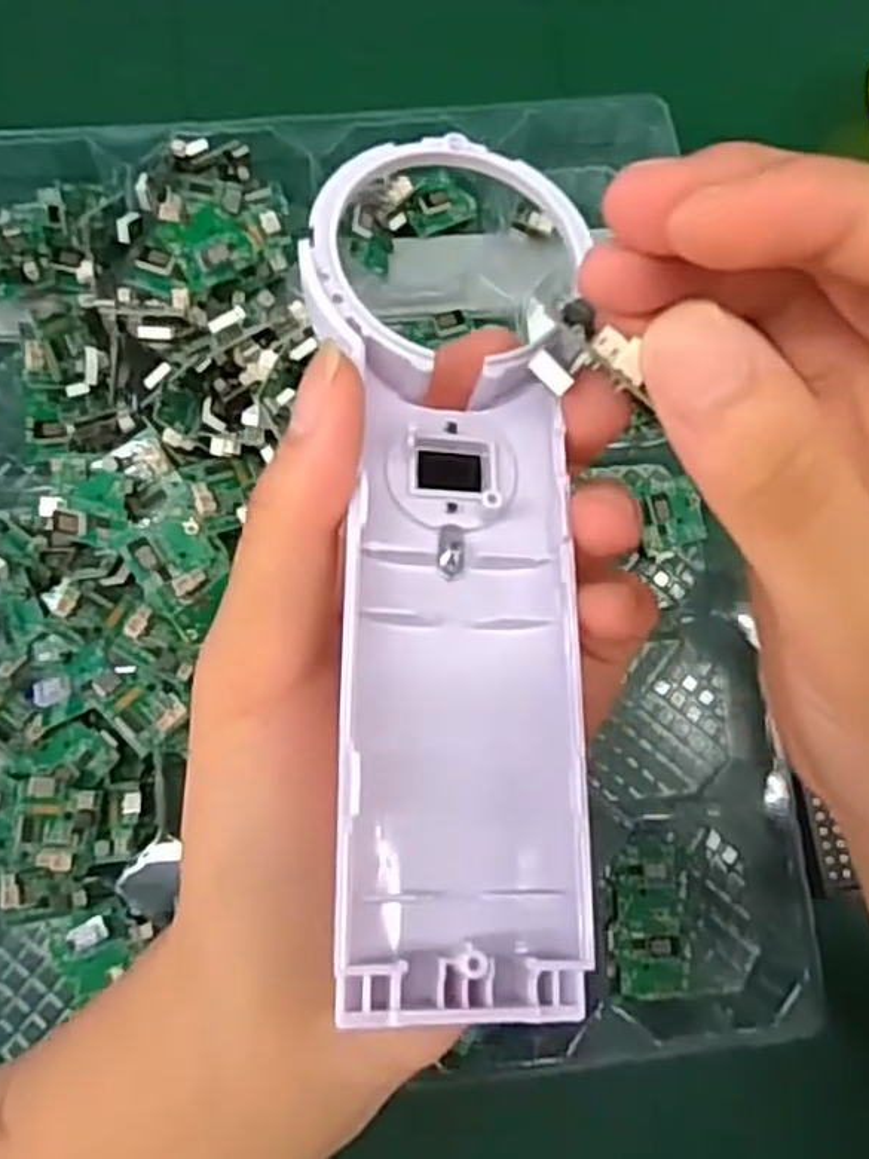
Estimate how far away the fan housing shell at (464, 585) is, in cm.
17.8
